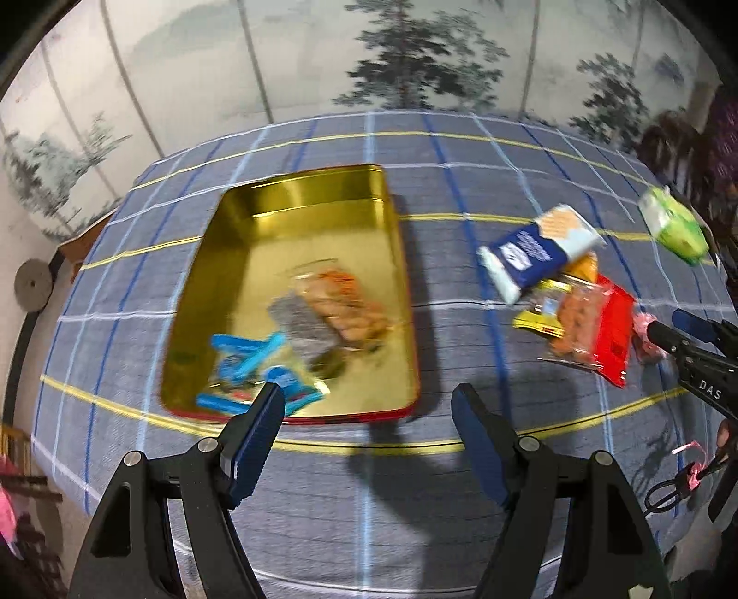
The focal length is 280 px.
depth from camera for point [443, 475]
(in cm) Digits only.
16.2
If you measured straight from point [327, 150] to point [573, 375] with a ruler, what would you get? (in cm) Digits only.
42.0
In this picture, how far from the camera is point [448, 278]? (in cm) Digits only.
24.0
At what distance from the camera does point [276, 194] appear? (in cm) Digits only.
28.0
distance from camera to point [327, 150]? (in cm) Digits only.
37.4
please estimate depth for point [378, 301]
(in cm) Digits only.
23.4
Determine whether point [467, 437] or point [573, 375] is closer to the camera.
point [467, 437]
